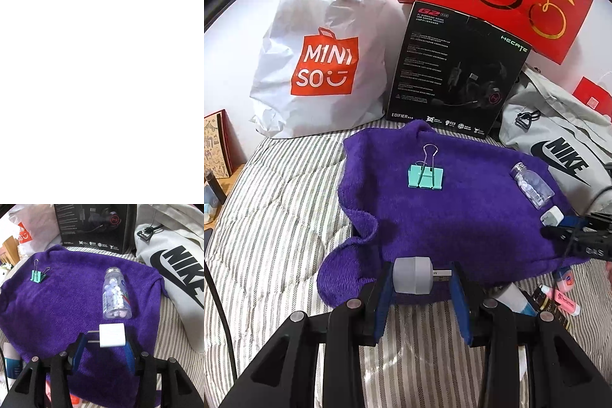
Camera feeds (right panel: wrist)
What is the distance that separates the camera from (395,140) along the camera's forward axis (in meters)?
0.249

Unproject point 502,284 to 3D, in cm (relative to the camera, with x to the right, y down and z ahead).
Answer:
(10.1, 8.5, 17.6)

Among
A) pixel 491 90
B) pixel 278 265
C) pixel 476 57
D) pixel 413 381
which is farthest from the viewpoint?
pixel 491 90

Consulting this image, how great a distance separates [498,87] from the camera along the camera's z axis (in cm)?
27.4

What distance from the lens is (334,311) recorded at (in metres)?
0.070

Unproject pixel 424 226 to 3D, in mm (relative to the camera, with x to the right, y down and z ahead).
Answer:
(17, 24, 203)

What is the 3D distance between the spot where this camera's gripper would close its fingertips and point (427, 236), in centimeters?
7.1

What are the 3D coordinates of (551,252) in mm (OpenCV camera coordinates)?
(203, 66, 211)

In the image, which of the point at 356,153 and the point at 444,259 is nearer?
the point at 444,259

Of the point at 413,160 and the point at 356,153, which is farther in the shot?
the point at 413,160

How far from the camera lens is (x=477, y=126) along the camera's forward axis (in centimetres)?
34.8

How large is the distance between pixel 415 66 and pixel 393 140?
140mm

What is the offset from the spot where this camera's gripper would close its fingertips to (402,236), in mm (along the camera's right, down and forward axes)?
(-15, -11, 63)

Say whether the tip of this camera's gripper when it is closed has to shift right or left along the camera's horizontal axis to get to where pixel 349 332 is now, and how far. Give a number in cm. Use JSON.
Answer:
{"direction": "left", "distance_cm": 3.2}

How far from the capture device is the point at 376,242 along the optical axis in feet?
0.551

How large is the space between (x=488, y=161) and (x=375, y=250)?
23.5 centimetres

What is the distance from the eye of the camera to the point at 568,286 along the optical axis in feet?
0.549

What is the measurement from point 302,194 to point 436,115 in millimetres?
264

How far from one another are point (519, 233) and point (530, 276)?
0.239 feet

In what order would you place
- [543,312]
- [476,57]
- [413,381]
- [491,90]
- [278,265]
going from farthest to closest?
[491,90] → [476,57] → [278,265] → [413,381] → [543,312]

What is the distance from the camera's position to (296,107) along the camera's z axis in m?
0.215

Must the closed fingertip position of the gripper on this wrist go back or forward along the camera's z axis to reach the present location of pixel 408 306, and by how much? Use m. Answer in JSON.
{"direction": "forward", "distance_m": 0.026}

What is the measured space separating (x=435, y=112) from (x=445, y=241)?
24.5 centimetres

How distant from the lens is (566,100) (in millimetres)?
228

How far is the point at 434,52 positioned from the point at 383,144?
17.5 cm

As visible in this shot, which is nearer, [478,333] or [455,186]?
[478,333]

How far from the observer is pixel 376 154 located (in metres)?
0.241
